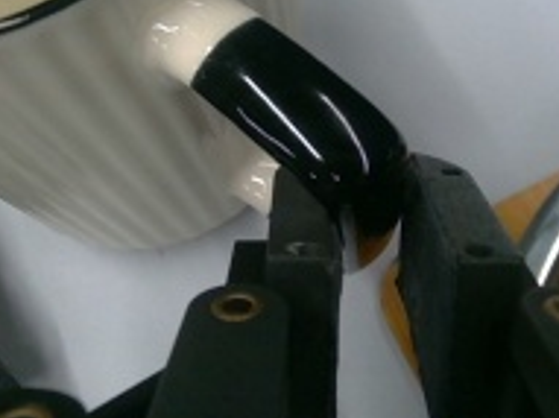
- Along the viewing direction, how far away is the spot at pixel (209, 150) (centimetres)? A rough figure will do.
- 11 centimetres
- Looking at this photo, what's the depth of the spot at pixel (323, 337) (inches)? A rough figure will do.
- 3 inches
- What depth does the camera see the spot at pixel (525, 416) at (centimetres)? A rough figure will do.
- 7 centimetres
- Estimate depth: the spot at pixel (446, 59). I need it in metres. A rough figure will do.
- 0.17 metres
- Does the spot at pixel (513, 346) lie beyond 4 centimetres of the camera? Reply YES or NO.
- YES
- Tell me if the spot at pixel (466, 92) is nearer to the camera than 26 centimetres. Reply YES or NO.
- YES
